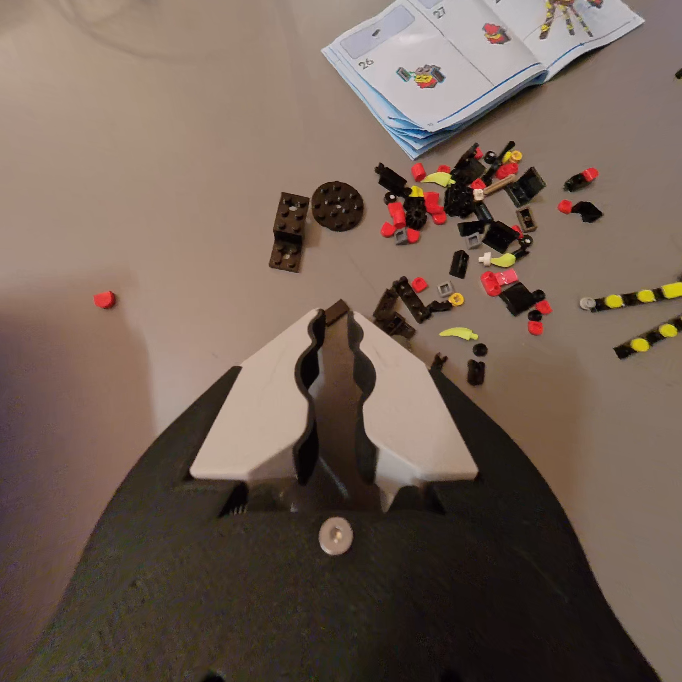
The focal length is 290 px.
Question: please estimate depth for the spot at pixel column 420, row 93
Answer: 0.185 metres

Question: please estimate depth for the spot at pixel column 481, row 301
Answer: 0.174 metres

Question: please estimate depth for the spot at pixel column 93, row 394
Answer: 0.137 metres

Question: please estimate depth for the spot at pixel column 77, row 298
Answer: 0.145 metres

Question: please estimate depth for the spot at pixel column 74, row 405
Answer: 0.135 metres

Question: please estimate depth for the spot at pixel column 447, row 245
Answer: 0.179 metres

